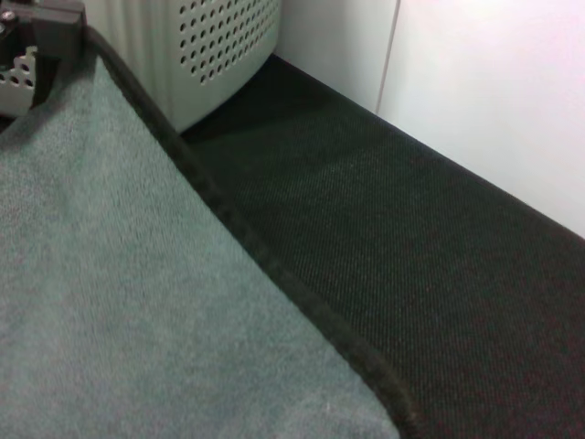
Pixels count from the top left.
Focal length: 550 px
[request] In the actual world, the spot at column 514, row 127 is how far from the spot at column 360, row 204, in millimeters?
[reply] 118 mm
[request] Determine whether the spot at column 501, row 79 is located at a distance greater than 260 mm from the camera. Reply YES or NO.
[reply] YES
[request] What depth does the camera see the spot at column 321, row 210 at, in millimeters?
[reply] 360 mm
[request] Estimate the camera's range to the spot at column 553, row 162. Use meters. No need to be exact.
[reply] 0.37 m
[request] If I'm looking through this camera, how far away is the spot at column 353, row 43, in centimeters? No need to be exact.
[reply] 46 cm
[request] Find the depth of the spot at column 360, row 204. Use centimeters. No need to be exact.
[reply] 37 cm
